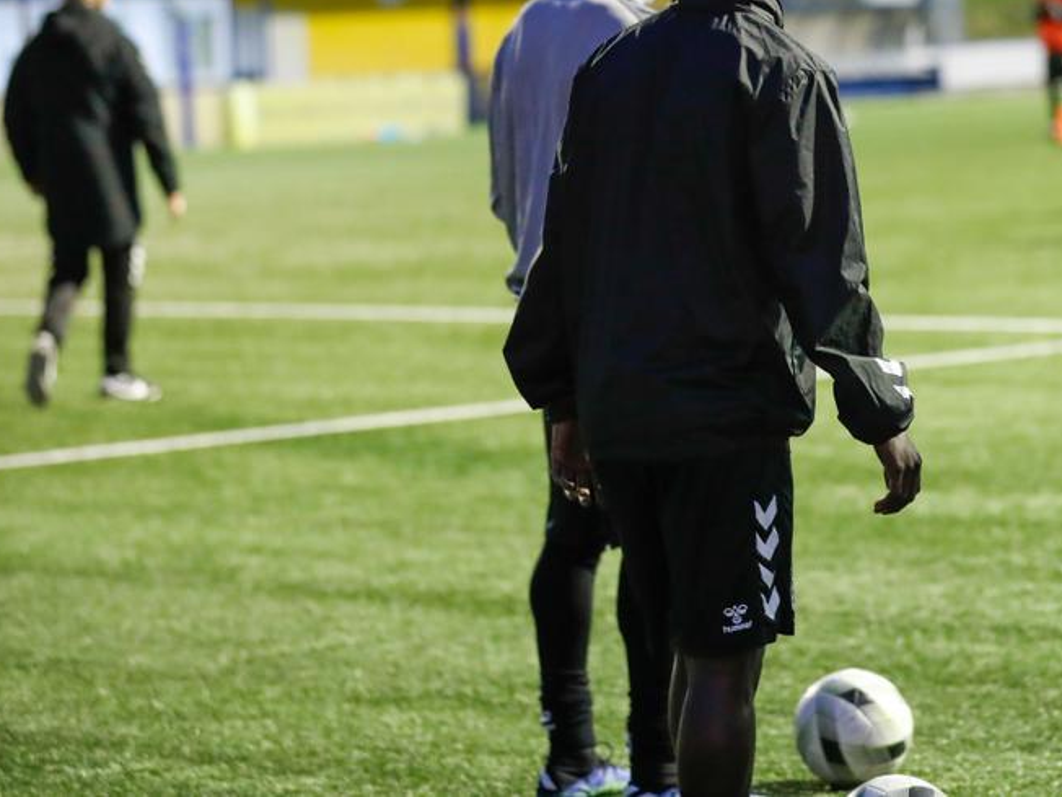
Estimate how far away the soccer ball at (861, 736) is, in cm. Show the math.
Edges: (793, 728), (915, 728)
Physical span: about 28.9 cm
Span in the image = 915 - 793 = 122 px
Focal length: about 2580 px
Distance = focal length * physical span / span in the image = 2580 * 28.9 / 122 = 611.2 cm
